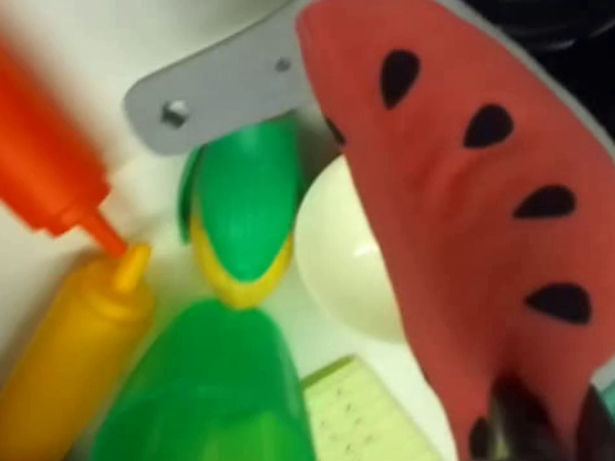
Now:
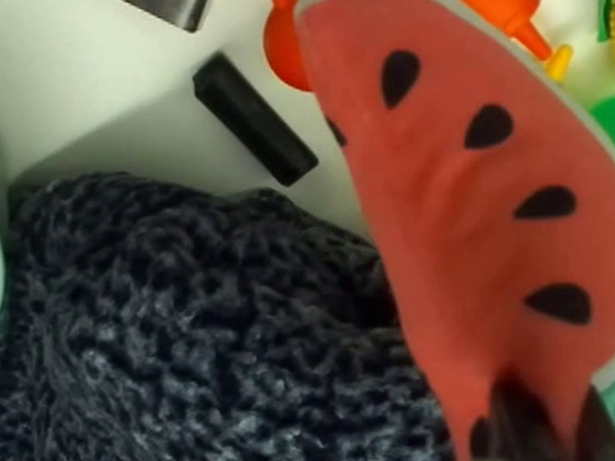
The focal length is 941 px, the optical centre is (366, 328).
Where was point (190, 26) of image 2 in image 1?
out of view
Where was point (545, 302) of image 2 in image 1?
moved
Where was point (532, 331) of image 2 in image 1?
moved
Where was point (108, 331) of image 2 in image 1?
out of view
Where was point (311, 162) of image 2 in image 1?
out of view
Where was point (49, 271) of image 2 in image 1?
out of view
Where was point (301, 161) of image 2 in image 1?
out of view
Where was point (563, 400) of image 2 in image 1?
on the gripper
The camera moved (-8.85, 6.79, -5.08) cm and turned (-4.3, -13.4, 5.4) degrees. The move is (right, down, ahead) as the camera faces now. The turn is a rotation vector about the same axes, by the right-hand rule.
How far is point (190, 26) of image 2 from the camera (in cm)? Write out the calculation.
In image 1: out of view, so can't triangulate
Depth ≈ 41.1 cm
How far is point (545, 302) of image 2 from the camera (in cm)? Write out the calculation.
In image 1: it moved, so can't triangulate
Depth ≈ 16.9 cm
